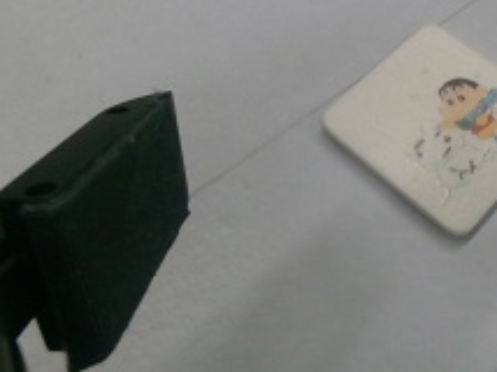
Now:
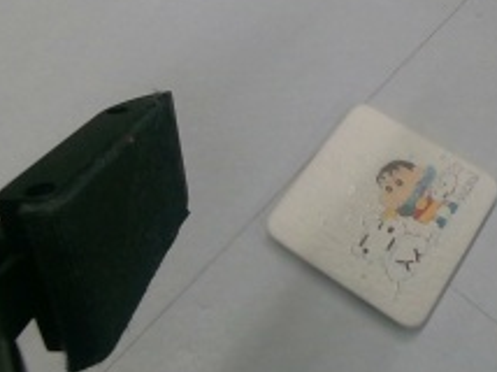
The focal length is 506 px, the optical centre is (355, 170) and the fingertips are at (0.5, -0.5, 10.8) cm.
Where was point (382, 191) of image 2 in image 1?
[443, 103]
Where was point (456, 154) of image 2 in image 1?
out of view
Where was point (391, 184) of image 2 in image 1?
[453, 98]
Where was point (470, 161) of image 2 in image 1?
out of view
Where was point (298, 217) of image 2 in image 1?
[355, 115]
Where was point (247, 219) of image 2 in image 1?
[302, 114]
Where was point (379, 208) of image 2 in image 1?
[439, 117]
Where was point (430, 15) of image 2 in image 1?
out of view
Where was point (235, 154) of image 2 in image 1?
[299, 54]
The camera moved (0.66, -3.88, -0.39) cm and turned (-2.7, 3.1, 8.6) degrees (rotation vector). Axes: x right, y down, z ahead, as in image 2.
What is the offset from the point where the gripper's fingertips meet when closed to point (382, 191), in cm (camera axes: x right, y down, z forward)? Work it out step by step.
Same point in image 1: (443, 103)
Lens distortion: small
Without the rotation = (443, 103) rotated by (2.7, -3.1, -8.6) degrees = (403, 69)
Parallax in y = 69 - 191 = -122 px
Pixels from centre = 69 - 170 = -101 px
Depth = (focal length * move down - pixels from centre * move ahead) / parallax = (506 * (-3.88) - (-101) * (-0.39)) / (-122) = (-1963.28 - 39.39) / (-122) = -2002.67 / (-122) = 16.4 cm
Right of the camera = (x - centre x) * depth / focal length = (382 - 355) * 16.4 / 506 = 0.9 cm
Down from the camera = (y - centre y) * depth / focal length = (191 - 170) * 16.4 / 506 = 0.7 cm
From the fingertips = (right, down, depth) - fingertips = (0.9, 0.7, 16.4) - (0.5, -0.5, 10.8) = (0.4, 1.2, 5.6) cm
Between the fingers? no
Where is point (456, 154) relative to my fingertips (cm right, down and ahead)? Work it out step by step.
Same point in image 1: out of view, so can't triangulate
Estimated depth ≈ 17.0 cm
Right of the camera = (x - centre x) * depth / focal length = (456 - 355) * 17.0 / 506 = 3.4 cm
Down from the camera = (y - centre y) * depth / focal length = (154 - 170) * 17.0 / 506 = -0.5 cm
From the fingertips = (right, down, depth) - fingertips = (3.4, -0.5, 17.0) - (0.5, -0.5, 10.8) = (2.9, 0.0, 6.2) cm
Between the fingers? no
